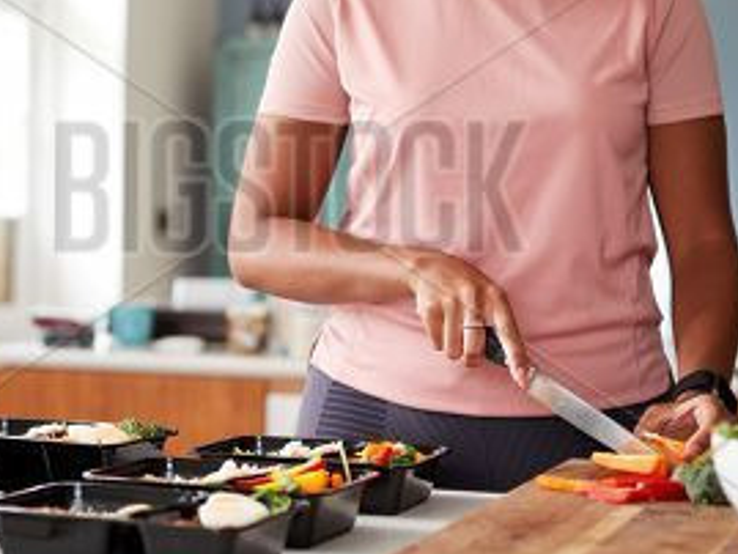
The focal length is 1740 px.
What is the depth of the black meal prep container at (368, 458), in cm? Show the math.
Edges: (194, 450), (433, 463)
Physical span ≈ 19.6 cm
Apparent span = √((433 − 194)² + (463 − 450)²) = 239 px
Depth = focal length × physical span / apparent span = 1740 × 19.6 / 239 = 142.7 cm
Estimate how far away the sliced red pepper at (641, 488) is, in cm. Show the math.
Edges: (583, 490), (685, 490)
Physical span ≈ 7.6 cm
Apparent span = 685 − 583 = 102 px
Depth = focal length × physical span / apparent span = 1740 × 7.6 / 102 = 129.6 cm
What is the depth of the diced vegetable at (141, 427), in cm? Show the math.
Edges: (117, 422), (173, 435)
Physical span ≈ 4.8 cm
Apparent span = √((173 − 117)² + (435 − 422)²) = 57 px
Depth = focal length × physical span / apparent span = 1740 × 4.8 / 57 = 146.5 cm
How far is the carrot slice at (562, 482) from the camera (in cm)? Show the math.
Edges: (536, 480), (594, 485)
Physical span ≈ 4.5 cm
Apparent span = √((594 − 536)² + (485 − 480)²) = 58 px
Depth = focal length × physical span / apparent span = 1740 × 4.5 / 58 = 135.0 cm
